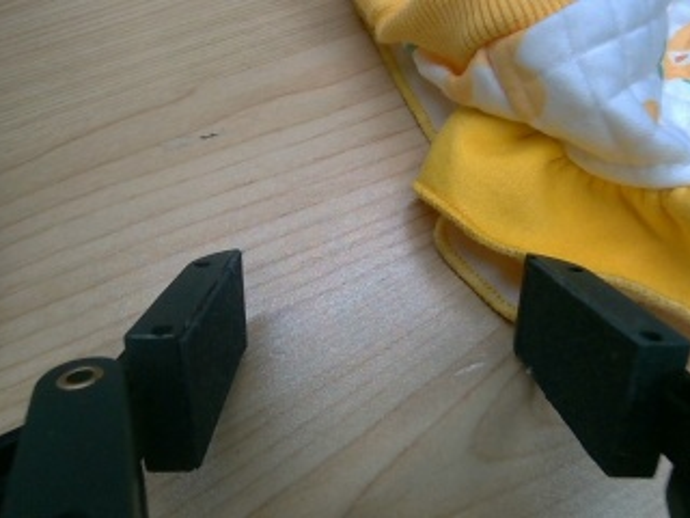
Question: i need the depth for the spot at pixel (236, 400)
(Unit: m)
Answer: ~0.100 m

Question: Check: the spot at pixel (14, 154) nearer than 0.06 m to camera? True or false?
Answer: false

